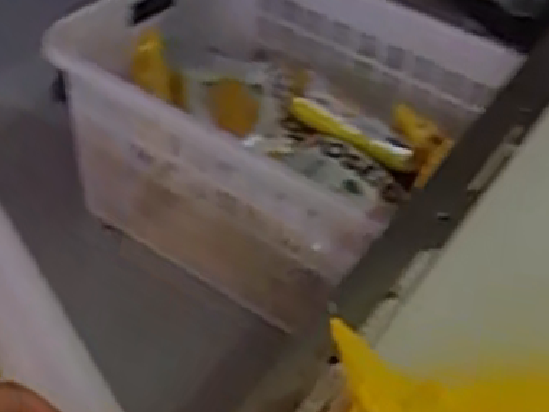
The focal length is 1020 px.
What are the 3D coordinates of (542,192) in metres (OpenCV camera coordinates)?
(0.297, -0.015, 1.150)

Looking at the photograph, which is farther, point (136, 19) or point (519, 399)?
point (136, 19)

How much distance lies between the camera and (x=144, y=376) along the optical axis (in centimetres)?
204.9

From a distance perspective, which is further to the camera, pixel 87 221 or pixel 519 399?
pixel 87 221

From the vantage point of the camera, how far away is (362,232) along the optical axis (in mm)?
1521

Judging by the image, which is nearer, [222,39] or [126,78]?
[126,78]

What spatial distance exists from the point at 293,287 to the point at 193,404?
0.41 m

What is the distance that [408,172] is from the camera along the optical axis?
71.17 inches

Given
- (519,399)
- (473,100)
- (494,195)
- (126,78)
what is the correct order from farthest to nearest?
1. (473,100)
2. (126,78)
3. (494,195)
4. (519,399)

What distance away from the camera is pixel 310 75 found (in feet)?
6.11

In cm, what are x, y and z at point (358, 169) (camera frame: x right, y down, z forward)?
(14.2, -6.2, 174.7)

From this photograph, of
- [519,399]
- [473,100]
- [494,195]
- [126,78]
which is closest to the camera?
[519,399]

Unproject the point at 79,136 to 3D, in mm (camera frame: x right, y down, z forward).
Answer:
(-363, -130, 1900)

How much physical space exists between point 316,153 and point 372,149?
0.10 meters

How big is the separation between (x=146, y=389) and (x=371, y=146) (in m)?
0.70

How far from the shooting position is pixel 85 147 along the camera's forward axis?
73.06 inches

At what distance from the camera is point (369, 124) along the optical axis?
176.0 cm

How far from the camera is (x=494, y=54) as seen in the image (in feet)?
6.06

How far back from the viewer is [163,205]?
5.946 feet

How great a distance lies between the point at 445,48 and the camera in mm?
1866

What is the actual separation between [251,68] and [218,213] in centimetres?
33.9

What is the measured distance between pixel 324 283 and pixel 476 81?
20.07 inches

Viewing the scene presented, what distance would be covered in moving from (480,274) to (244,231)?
55.7cm
